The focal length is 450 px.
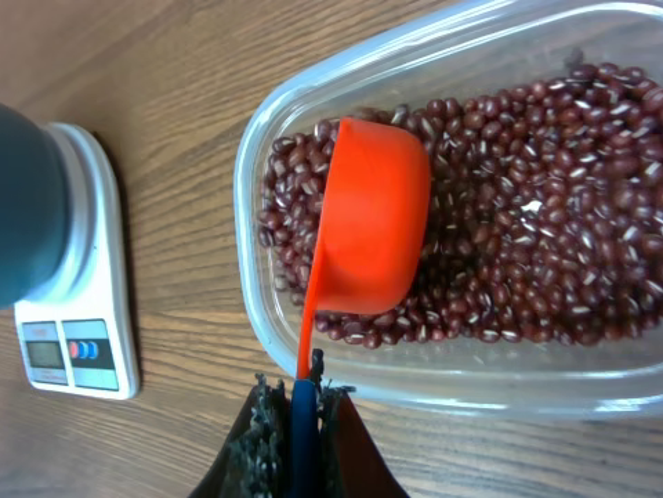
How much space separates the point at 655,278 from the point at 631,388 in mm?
57

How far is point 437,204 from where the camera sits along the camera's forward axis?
0.552 ft

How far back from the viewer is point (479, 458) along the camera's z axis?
0.203m

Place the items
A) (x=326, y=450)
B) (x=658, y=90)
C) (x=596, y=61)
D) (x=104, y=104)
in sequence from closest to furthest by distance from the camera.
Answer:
(x=326, y=450) → (x=658, y=90) → (x=596, y=61) → (x=104, y=104)

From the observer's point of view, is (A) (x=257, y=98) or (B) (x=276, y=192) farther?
(A) (x=257, y=98)

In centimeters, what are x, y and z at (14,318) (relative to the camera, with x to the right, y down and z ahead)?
(-32.8, 7.2, 44.9)

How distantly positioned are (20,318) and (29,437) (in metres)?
0.135

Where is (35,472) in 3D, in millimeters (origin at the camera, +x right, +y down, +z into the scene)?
(-293, 221, 429)

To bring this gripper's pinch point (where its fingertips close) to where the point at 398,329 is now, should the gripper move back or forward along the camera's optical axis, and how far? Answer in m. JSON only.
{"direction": "forward", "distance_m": 0.080}

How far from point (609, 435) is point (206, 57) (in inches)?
11.76

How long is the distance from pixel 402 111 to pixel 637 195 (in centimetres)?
8.2

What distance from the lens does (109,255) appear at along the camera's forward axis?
0.320 m

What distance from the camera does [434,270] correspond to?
168 millimetres

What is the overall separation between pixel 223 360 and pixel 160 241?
0.099 m

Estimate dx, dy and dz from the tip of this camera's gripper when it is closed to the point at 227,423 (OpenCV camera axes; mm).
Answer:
(-63, 78, 191)

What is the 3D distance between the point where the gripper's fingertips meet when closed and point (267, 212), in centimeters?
9.7

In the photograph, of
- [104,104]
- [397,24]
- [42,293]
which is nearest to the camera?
[397,24]

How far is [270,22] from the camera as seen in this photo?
264 mm

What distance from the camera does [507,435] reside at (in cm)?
19.6

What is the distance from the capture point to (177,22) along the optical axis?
30.8 cm

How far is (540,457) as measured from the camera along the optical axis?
190 mm

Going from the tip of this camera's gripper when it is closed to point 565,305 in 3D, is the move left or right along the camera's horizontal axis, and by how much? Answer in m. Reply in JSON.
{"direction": "right", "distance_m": 0.081}

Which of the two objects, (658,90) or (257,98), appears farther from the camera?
(257,98)

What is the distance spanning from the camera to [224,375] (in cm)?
28.7

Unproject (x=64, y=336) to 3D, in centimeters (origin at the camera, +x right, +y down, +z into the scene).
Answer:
(-21.7, 7.1, 35.4)

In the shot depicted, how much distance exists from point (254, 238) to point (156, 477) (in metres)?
0.250

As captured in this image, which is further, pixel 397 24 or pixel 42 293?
pixel 42 293
